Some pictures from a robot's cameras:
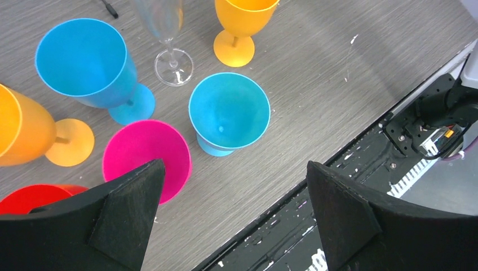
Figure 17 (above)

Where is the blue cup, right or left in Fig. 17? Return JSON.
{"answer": "left"}

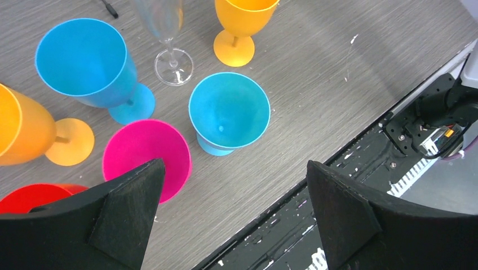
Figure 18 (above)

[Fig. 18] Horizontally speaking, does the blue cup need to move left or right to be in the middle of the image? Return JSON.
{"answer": "right"}

